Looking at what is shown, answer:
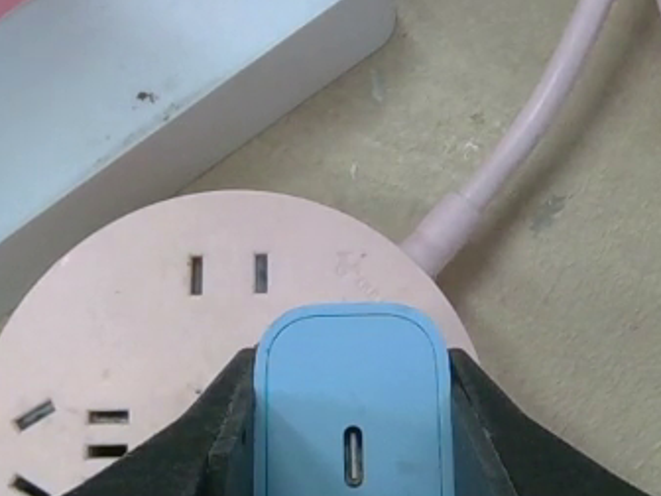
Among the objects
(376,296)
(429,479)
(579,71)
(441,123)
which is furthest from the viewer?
(441,123)

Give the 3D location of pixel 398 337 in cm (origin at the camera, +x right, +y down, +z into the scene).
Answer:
(1.0, 1.3, 12.0)

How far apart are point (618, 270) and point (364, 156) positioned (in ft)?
0.212

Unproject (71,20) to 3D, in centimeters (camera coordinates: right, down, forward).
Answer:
(-5.9, -5.2, 19.7)

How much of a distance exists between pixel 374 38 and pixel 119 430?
10.8 centimetres

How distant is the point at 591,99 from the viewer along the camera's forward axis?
19.8 cm

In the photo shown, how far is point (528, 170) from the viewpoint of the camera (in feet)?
0.645

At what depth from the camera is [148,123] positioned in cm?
18.6

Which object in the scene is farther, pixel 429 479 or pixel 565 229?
pixel 565 229

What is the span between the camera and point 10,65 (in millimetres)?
197

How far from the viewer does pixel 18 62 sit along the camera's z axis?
0.646ft

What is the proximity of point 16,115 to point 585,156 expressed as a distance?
129 millimetres

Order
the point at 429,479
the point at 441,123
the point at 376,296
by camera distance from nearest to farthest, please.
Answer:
1. the point at 429,479
2. the point at 376,296
3. the point at 441,123

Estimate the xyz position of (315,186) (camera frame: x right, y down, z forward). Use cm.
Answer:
(-0.3, -1.5, 20.7)

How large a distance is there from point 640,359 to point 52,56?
0.147m

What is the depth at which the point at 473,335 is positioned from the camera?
0.623 ft

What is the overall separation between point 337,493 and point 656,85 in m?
0.129

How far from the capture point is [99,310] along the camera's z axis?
0.548 ft

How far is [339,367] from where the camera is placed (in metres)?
0.120

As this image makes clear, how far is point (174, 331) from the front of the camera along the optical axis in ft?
0.538

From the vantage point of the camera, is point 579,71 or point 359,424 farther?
point 579,71

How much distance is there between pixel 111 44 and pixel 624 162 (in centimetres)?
11.9

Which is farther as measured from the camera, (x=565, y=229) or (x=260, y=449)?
(x=565, y=229)
